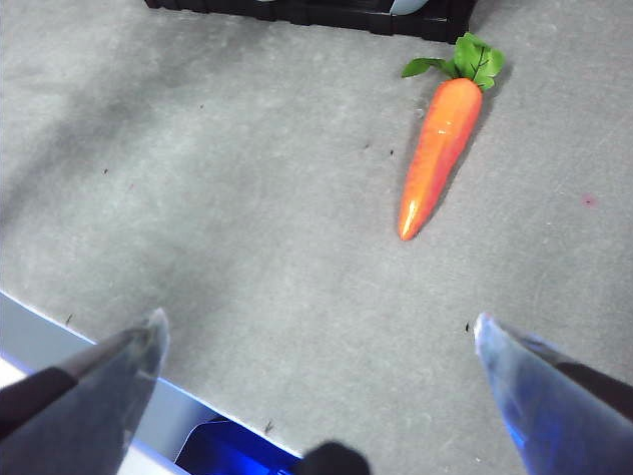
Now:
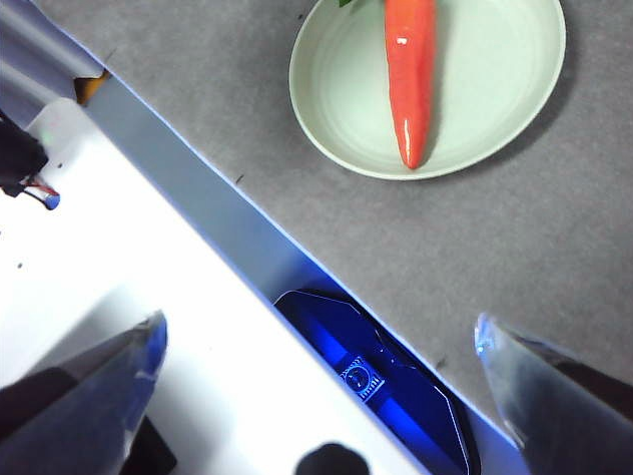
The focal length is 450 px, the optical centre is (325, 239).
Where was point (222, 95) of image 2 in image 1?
[46, 250]
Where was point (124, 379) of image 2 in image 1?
on the gripper
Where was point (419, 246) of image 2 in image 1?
[232, 329]
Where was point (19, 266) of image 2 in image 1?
out of view
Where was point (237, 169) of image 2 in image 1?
[67, 311]
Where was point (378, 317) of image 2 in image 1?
[210, 403]
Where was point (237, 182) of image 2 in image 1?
[68, 323]
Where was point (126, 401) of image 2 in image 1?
on the gripper
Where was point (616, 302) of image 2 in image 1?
[383, 325]
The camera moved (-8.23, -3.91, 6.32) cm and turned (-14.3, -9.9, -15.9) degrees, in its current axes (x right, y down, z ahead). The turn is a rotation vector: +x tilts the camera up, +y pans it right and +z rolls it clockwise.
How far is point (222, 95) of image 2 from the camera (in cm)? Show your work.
Same point in image 1: (46, 250)
Lens distortion: small
Corrected for the turn = (46, 250) rotated by (14.3, 9.9, 15.9) degrees = (156, 77)
Parallax in x = 156 - 222 = -66 px
Pixels from centre = 156 - 325 = -169 px
Depth = (focal length * move right - pixels from centre * move ahead) / parallax = (450 * (-8.23) - (-169) * 6.32) / (-66) = (-3703.5 - (-1068.08)) / (-66) = -2635.42 / (-66) = 39.9 cm
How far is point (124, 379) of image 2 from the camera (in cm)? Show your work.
Same point in image 1: it moves with the camera, so can't triangulate
Estimated depth: about 10.4 cm
